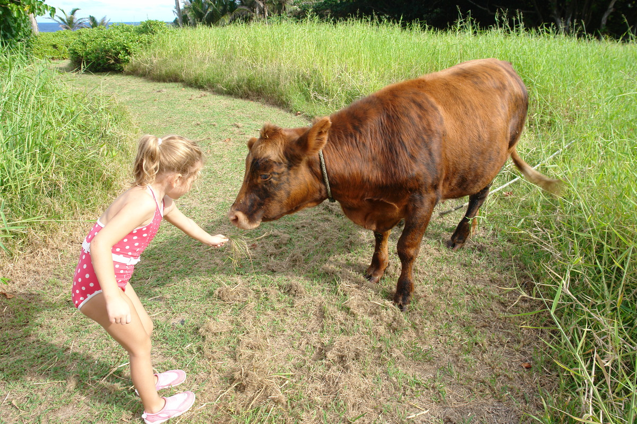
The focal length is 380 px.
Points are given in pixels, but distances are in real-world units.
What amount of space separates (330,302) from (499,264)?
166cm

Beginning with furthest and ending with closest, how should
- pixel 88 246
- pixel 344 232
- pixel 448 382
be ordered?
pixel 344 232, pixel 448 382, pixel 88 246

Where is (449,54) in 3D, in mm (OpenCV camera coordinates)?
(2480, -2971, 7184)

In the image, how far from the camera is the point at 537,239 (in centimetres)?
324

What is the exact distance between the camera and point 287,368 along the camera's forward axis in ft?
8.56

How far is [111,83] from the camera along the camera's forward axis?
11.0m

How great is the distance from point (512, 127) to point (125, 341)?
3543 mm

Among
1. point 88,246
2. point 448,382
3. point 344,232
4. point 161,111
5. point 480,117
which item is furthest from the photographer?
point 161,111

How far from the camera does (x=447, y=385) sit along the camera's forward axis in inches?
97.6

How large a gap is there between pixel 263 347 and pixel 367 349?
0.75 meters

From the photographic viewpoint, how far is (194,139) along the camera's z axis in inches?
251

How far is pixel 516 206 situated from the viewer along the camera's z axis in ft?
13.6

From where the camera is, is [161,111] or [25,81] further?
[161,111]

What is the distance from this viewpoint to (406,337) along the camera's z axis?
285cm

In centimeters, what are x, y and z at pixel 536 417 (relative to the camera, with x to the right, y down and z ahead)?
(129, 121, 224)

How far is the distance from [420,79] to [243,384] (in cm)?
270

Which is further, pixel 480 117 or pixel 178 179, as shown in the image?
pixel 480 117

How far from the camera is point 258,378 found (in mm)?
2475

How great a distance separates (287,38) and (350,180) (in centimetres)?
824

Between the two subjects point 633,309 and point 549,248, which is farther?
point 549,248

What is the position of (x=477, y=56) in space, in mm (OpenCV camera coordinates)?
(2819, -2753, 6746)

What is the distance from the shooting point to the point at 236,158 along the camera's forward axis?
576cm

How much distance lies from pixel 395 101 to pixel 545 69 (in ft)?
14.7
